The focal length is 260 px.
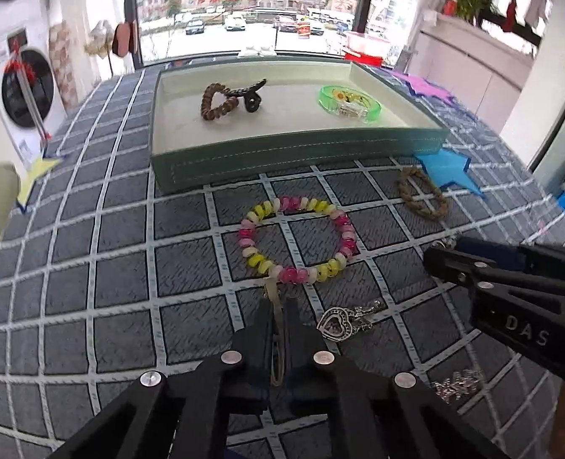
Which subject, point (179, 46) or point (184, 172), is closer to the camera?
point (184, 172)

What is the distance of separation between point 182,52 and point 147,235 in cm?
206.9

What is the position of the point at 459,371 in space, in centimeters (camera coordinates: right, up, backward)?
(10.8, -8.4, -11.2)

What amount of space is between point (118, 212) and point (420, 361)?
8.62 inches

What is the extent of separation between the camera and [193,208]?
16.8 cm

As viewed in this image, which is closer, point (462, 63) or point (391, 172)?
point (391, 172)

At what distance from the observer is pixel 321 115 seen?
0.858ft

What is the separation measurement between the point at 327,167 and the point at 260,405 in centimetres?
18.3

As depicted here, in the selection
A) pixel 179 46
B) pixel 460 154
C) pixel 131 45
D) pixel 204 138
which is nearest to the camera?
pixel 204 138

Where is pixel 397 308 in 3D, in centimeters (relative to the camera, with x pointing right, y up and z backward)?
(6.8, -4.6, -13.7)

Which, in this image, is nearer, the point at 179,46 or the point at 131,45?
the point at 131,45

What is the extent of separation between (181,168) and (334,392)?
157mm

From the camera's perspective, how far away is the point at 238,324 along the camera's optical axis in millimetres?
124

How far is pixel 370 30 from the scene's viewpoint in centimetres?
160.7

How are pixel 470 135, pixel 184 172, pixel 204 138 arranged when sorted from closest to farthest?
1. pixel 184 172
2. pixel 204 138
3. pixel 470 135

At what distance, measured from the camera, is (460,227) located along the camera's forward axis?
0.185 metres

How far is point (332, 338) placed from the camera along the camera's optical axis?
12.2 centimetres

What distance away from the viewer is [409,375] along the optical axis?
64 mm

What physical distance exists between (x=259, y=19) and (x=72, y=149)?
6.463 ft

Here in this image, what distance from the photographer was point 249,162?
18.2 cm

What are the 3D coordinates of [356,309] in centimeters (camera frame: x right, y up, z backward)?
(4.1, -4.4, -13.3)

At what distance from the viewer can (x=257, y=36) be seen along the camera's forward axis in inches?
62.52

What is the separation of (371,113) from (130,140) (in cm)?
25.8
